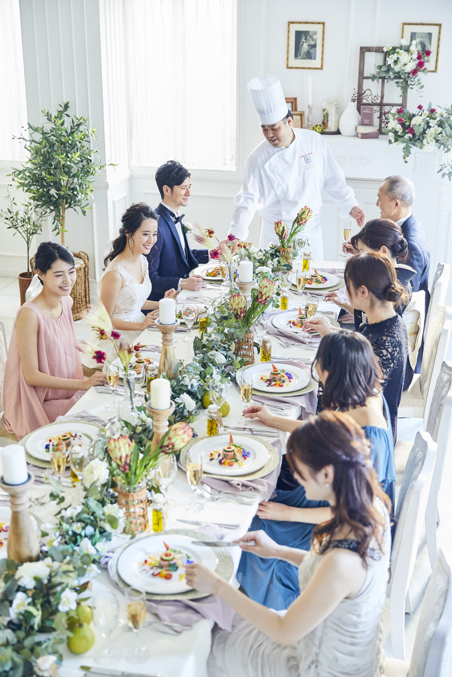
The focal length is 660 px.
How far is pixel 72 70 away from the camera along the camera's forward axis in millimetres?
5211

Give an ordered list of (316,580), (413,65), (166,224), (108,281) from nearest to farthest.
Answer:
(316,580), (108,281), (166,224), (413,65)

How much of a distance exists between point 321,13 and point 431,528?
4.10 meters

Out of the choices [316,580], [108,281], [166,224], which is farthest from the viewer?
[166,224]

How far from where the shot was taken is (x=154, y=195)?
5.92 m

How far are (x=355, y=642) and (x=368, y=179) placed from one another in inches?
170

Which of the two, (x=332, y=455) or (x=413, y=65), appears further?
(x=413, y=65)

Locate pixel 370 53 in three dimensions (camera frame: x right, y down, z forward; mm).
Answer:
(1115, -2205, 5074)

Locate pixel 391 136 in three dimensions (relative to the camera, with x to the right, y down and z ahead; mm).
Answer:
(1234, -1507, 4902)

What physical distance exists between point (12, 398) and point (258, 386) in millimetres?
1027

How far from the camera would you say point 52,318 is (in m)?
2.78

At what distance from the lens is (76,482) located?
1.87 meters

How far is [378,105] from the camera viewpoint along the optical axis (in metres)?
5.14

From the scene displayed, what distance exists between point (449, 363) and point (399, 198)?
1453mm

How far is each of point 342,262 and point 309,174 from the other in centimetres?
76

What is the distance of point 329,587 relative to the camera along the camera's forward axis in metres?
1.33

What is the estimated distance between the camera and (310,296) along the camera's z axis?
3027mm

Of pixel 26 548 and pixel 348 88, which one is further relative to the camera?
pixel 348 88

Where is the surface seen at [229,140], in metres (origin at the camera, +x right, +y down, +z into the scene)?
(0.03, -1.71, 5.65)

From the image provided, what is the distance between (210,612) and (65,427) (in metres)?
0.91

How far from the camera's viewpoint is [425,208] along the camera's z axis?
5176 millimetres

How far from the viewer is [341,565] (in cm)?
134

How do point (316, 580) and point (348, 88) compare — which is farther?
point (348, 88)
